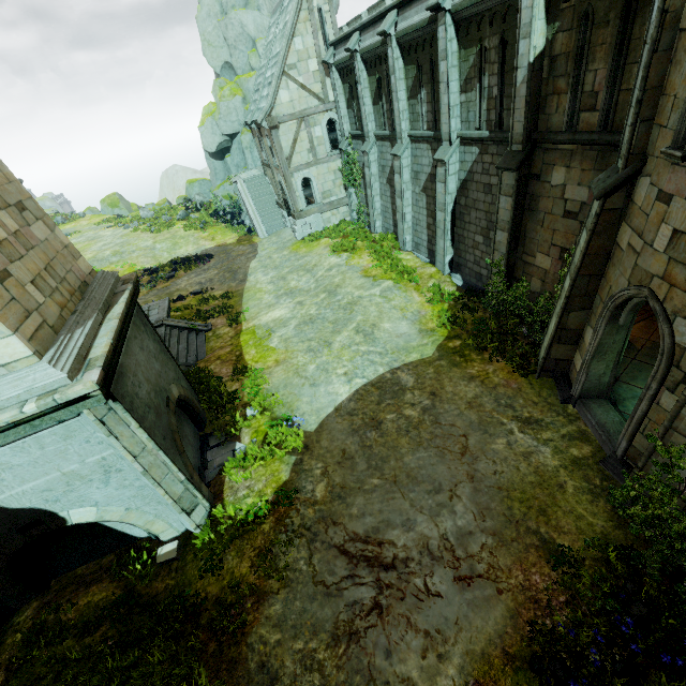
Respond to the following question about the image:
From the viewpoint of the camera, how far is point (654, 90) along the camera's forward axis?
5973 millimetres

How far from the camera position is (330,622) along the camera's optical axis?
21.7ft

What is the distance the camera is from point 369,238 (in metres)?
20.8

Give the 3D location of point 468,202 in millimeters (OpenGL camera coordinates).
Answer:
(5040, 5641, -13727)

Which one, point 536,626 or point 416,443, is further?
point 416,443

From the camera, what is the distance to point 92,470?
6641 millimetres

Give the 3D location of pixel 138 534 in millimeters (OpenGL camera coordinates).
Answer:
(-4967, -4654, -8344)

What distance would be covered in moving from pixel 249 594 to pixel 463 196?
14741 millimetres

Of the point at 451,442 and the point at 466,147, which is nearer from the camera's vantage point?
the point at 451,442

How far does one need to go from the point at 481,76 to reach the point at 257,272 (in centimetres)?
1513

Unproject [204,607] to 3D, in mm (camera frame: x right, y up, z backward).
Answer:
(-2834, -5395, -7004)

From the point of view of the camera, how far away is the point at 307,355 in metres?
13.0

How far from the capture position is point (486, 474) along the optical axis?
8.34 meters

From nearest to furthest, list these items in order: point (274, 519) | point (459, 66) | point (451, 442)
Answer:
point (274, 519)
point (451, 442)
point (459, 66)

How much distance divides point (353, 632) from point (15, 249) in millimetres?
9441

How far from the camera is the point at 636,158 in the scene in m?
6.58

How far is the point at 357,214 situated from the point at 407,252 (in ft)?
23.7

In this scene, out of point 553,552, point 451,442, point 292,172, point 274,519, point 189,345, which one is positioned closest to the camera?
point 553,552

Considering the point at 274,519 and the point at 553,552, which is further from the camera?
the point at 274,519

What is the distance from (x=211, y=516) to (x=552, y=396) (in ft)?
32.2

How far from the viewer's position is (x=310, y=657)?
6.24 meters

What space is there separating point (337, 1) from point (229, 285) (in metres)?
47.6

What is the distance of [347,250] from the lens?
66.5 feet
